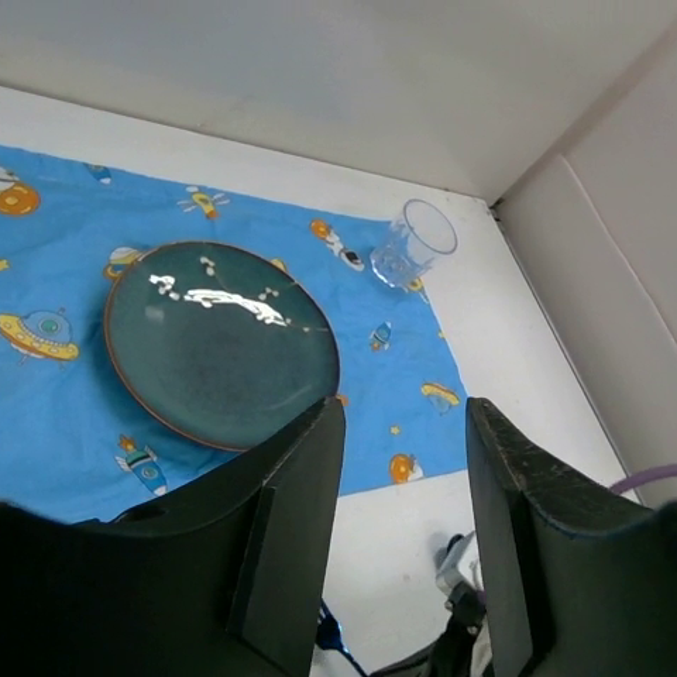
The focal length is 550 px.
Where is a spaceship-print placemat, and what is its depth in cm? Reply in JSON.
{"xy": [62, 444], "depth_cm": 39.0}
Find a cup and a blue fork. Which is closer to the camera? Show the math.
Cup: at (421, 239), depth ≈ 67.1 cm
Blue fork: at (329, 638), depth ≈ 44.3 cm
Comparison: 44.3 < 67.1
Answer: blue fork
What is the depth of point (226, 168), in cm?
63.5
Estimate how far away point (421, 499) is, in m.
0.57
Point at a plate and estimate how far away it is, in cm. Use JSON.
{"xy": [223, 346], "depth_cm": 50.8}
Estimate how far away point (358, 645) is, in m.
0.46
